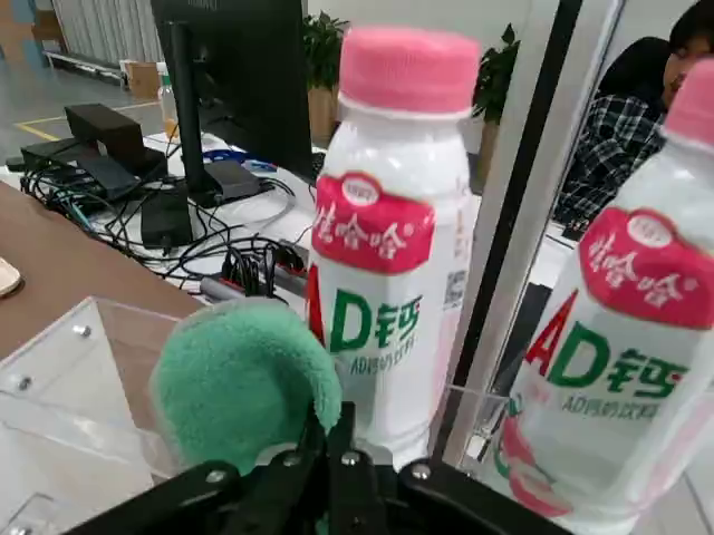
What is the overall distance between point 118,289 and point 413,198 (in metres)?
0.622

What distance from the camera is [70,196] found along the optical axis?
793 millimetres

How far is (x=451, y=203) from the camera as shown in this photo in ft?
0.423

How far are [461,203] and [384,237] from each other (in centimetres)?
2.7

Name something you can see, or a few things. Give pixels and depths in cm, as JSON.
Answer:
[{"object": "cloth", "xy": [244, 380], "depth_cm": 14.6}]

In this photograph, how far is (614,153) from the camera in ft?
4.089

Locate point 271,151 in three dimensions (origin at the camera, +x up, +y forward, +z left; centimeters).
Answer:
(23.4, 84.9, 17.1)

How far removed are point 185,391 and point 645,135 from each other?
4.706 ft

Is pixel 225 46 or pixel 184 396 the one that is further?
pixel 225 46

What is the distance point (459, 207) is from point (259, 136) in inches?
31.21

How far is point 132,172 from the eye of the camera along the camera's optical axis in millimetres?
930

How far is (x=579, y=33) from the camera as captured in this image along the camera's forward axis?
206mm

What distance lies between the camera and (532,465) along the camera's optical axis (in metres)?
0.171

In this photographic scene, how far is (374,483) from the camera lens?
96 mm

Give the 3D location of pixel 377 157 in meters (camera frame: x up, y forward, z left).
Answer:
(0.032, 0.123, -0.005)

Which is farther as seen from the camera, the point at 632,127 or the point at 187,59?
the point at 632,127

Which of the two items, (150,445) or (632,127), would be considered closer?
(150,445)

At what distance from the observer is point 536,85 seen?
22.4 cm
